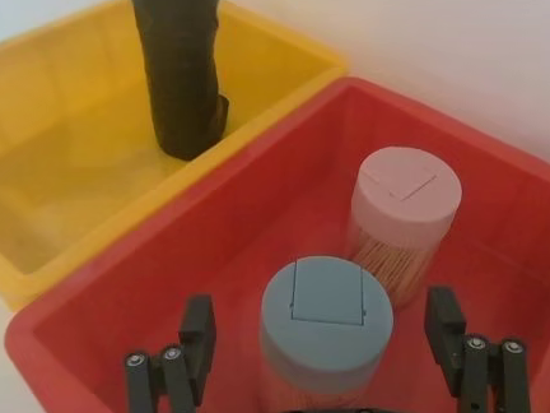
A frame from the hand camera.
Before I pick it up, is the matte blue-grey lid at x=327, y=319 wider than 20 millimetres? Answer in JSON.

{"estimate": true}

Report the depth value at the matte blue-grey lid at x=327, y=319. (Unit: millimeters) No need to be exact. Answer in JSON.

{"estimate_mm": 177}

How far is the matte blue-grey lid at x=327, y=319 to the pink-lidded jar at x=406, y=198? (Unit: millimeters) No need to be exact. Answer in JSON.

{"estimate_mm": 74}

